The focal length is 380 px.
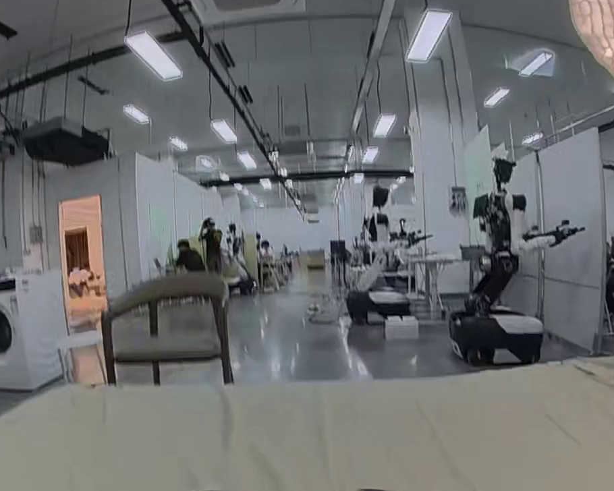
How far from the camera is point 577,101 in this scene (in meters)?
7.13

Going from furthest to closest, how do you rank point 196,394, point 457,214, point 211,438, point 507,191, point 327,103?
point 327,103 > point 457,214 > point 507,191 > point 196,394 > point 211,438

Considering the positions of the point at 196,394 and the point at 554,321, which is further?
the point at 554,321

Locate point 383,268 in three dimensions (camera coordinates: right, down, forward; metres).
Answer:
(0.858, 0.238, 4.245)

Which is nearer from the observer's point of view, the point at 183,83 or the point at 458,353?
the point at 458,353

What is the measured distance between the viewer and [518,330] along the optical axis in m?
2.43

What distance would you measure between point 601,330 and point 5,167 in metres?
9.46

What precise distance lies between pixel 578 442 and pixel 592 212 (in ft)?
8.67

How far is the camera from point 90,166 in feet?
22.55

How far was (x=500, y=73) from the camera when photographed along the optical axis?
6767mm

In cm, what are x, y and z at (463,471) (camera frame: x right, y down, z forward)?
(26.5, 35.5, 51.7)

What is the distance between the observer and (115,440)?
0.65 metres

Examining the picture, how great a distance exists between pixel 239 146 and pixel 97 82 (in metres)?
3.28

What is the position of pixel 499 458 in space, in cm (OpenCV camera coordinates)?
(34.6, 35.1, 54.0)

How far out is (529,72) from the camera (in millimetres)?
6520

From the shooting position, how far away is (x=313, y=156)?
8445mm

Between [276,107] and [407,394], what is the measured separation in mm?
8331

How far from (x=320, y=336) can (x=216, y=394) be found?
296.5 cm

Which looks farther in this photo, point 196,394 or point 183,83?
point 183,83

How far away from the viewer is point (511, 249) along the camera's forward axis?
254.9 centimetres

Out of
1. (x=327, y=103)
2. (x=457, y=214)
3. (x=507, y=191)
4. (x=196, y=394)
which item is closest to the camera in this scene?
(x=196, y=394)

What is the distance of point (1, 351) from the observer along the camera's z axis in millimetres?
2170

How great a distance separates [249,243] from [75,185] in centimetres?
379.8
